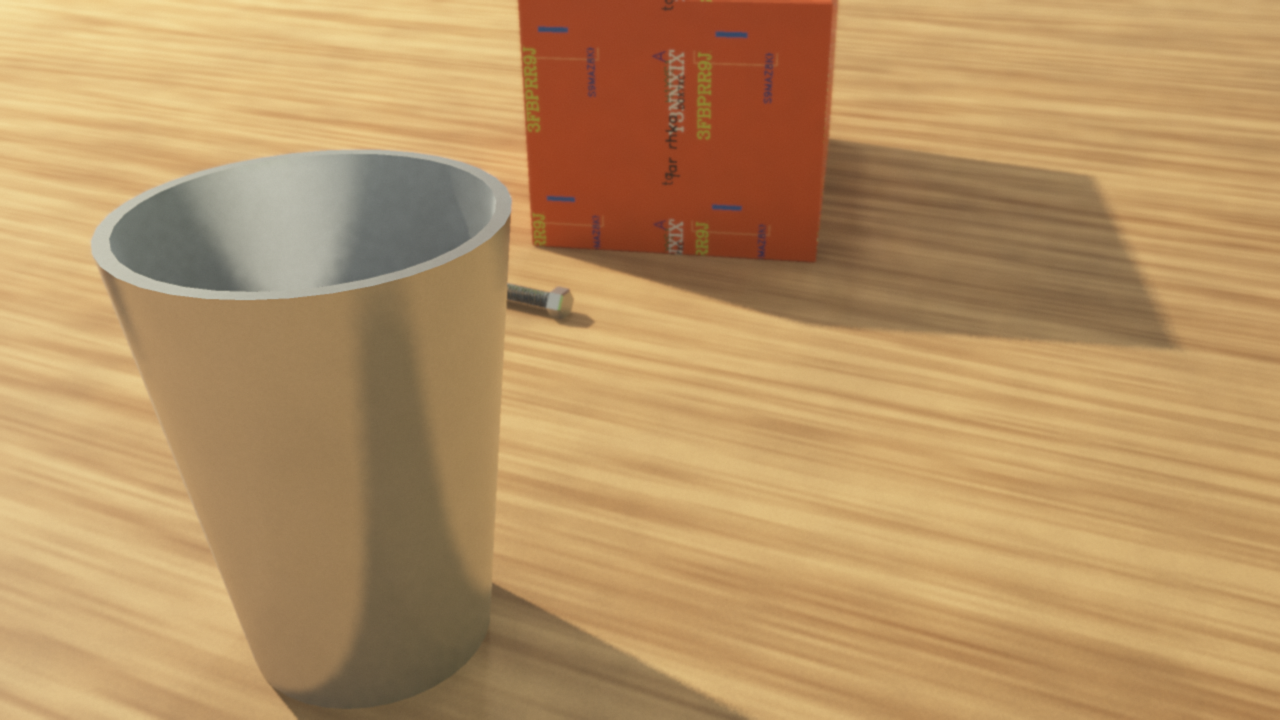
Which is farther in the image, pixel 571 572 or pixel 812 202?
pixel 812 202

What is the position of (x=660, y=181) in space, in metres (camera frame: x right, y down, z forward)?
(0.008, -0.066, 0.427)

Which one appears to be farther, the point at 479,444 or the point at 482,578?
the point at 482,578

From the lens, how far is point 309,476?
0.657ft

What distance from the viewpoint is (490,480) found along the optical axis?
232 millimetres

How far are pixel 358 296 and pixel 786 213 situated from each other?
0.867 feet

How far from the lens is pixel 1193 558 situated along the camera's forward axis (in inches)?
10.85

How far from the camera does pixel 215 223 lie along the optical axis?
0.235 metres

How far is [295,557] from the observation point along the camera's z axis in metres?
0.211

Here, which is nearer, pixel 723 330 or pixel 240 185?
pixel 240 185

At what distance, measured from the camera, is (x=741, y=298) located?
406 mm

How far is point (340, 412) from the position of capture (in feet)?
0.636

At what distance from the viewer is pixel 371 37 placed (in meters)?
0.770

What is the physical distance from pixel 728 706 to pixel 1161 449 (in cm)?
15.7

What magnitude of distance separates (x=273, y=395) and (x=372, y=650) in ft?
0.210

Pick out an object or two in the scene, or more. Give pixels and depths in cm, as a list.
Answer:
- bolt [543, 299]: 39.3 cm

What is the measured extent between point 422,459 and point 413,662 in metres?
0.051

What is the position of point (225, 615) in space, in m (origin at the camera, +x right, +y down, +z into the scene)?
(-0.094, 0.058, 0.262)
